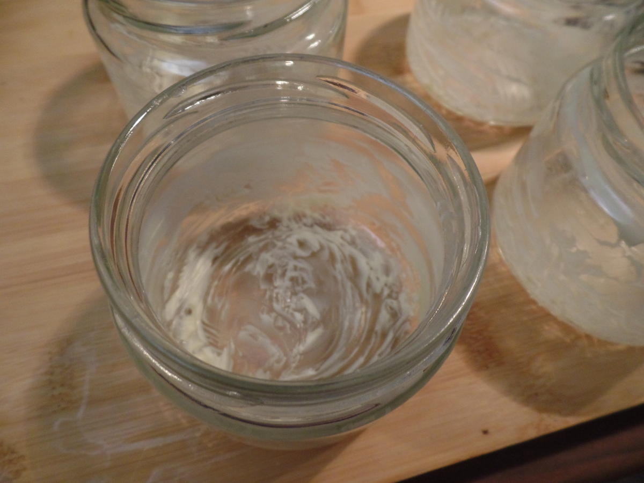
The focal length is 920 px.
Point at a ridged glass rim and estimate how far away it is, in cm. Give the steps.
Location: (292, 386)
Edges: (93, 250), (485, 250)
Size in the image = 485 - 93 = 392 px
Actual size ≈ 6.5 cm
Depth = focal length · actual size / size in the image = 920 · 6.5 / 392 = 15.3 cm
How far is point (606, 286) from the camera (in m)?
0.192
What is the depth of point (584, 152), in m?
0.190
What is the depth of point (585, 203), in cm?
19.3
